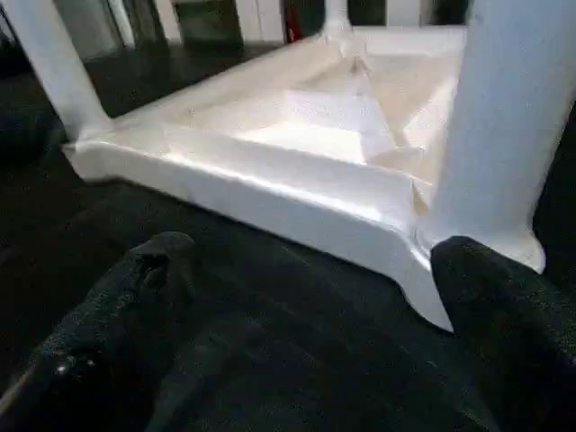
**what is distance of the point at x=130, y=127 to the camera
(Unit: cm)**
Roughly 29.2cm.

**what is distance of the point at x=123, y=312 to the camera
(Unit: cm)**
Roughly 6.5cm.

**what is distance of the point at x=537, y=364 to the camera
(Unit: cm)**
Roughly 6.2cm.

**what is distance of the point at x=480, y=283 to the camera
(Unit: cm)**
Roughly 7.6cm.

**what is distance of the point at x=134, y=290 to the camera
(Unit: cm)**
Roughly 6.8cm.

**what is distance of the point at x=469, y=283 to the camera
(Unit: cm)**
Roughly 7.9cm.

